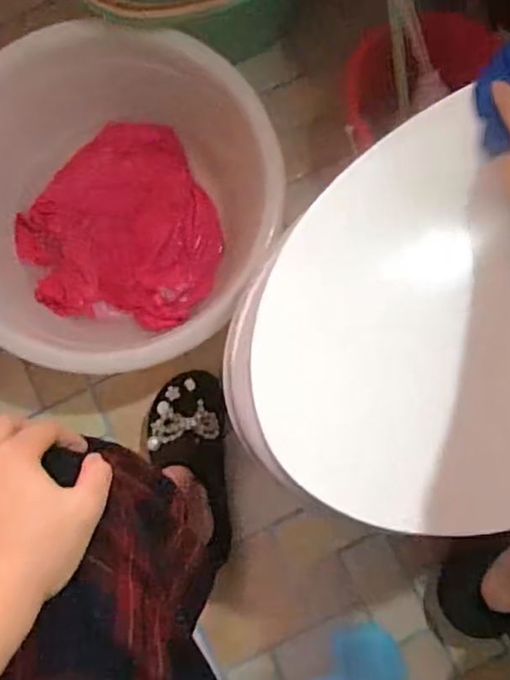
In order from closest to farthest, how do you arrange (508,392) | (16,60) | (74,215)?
(508,392), (16,60), (74,215)

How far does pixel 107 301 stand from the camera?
0.961 m

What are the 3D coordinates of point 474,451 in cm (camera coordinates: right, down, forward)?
(18.1, 9.2, 53.2)

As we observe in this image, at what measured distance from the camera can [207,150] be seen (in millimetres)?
950

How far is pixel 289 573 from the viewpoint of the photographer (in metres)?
0.954

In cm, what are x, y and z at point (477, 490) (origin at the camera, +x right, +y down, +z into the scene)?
(18.2, 12.3, 52.7)

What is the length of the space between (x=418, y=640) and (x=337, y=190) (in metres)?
0.690

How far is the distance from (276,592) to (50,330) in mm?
503

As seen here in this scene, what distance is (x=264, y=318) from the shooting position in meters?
0.549

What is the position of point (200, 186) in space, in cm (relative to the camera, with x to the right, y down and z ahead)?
(-8.5, -23.7, 96.9)

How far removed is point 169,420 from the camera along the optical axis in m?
0.888

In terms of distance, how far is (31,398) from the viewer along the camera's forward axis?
1.014 metres

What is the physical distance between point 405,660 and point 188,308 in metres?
0.593

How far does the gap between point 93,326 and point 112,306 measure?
4.4cm

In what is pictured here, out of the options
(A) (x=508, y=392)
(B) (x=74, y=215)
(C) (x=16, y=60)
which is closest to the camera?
(A) (x=508, y=392)

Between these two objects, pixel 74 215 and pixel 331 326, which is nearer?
pixel 331 326

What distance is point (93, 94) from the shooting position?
0.960m

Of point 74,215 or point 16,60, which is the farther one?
point 74,215

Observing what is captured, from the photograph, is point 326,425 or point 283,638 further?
point 283,638

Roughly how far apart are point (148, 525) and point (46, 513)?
10.8 cm

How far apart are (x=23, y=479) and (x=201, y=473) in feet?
1.722

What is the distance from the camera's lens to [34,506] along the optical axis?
36.6 centimetres

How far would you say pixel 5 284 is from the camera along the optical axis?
0.885 metres
